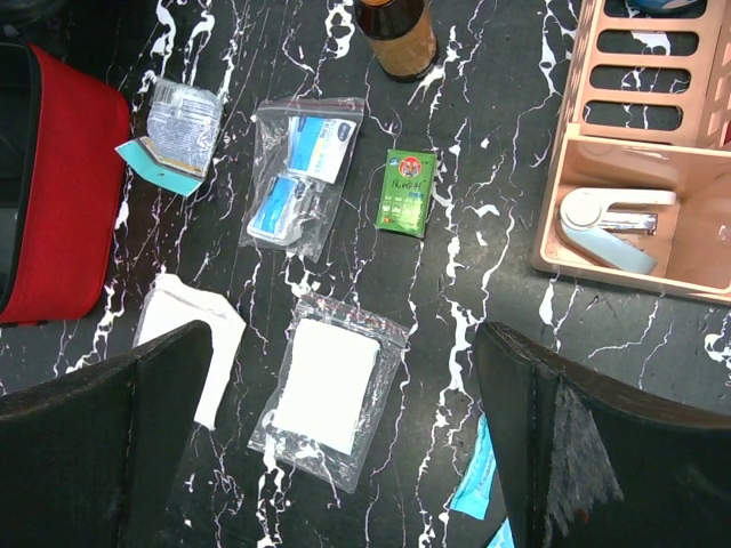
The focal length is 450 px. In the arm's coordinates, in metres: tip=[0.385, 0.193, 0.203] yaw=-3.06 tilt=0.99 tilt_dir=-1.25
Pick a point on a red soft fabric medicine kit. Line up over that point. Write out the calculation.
Red soft fabric medicine kit: pixel (64, 122)
Spot straight below the gripper: (433, 317)
Error right in the image ≈ -0.275 m
Error up in the image ≈ 0.152 m
Image right, in the arm's axes = (cos(yaw), sin(yaw)) = (cos(-3.06), sin(-3.06)) = (-0.997, -0.082)
Image up, in the arm's axes = (-sin(yaw), cos(yaw)) = (0.082, -0.997)
Move = error right × image right + error up × image up = -0.275 × (-0.997, -0.082) + 0.152 × (0.082, -0.997) = (0.287, -0.129) m
New position = tip + move = (0.385, 0.193) + (0.287, -0.129) = (0.672, 0.064) m
Distance to move = √(0.287² + (-0.129)²) = 0.315 m
Lined up to begin with (within 0.02 m)? 0.315 ≥ 0.02, so no
